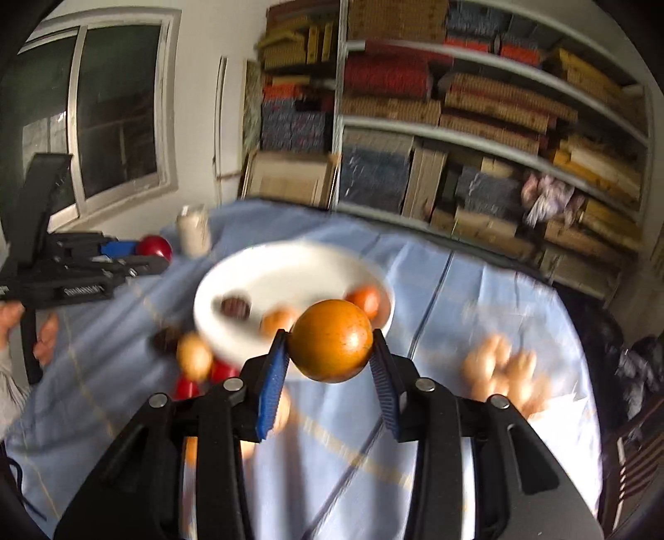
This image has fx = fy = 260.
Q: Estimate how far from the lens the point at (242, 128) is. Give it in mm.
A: 1450 mm
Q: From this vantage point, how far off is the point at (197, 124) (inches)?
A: 46.4 in
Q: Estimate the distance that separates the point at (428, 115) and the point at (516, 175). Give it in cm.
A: 56.8 cm
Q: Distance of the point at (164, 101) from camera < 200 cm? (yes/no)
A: yes
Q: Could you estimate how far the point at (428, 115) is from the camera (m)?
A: 1.006 m
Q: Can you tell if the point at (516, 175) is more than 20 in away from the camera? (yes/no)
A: yes
